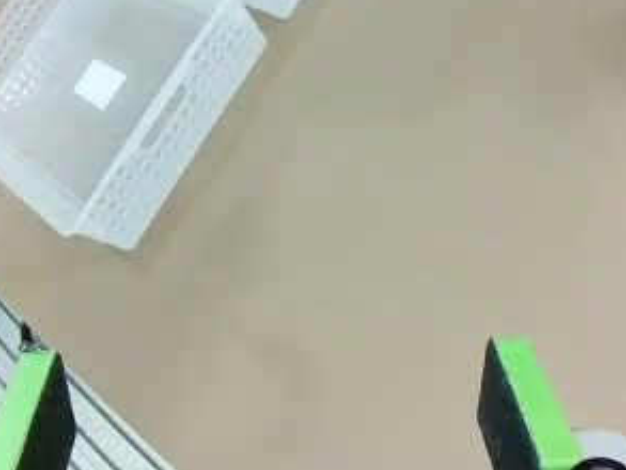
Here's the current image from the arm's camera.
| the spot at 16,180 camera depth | 55.8 cm |
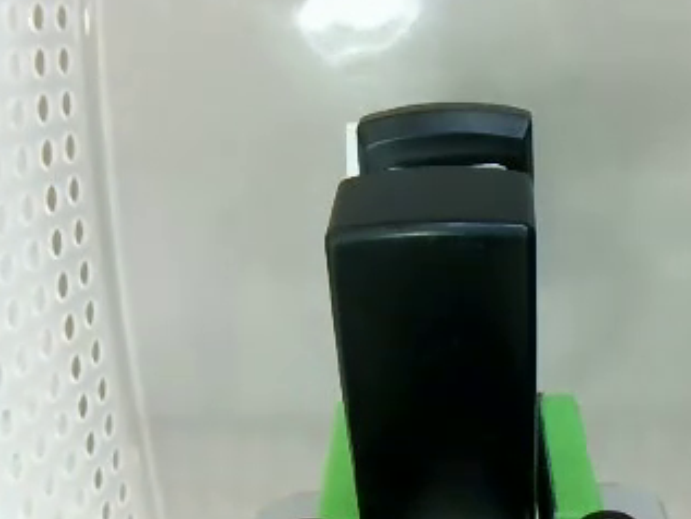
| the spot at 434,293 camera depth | 9.5 cm |
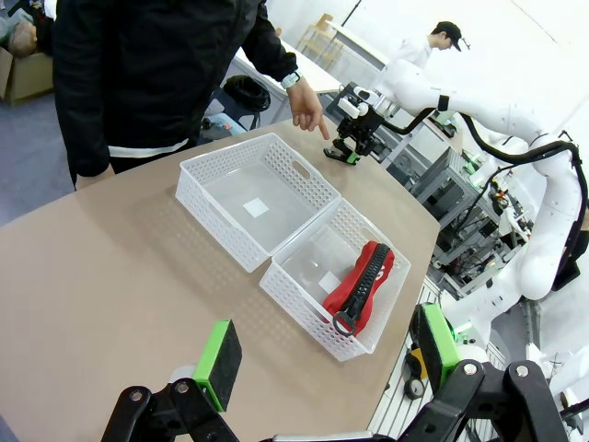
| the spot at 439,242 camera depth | 266.6 cm |
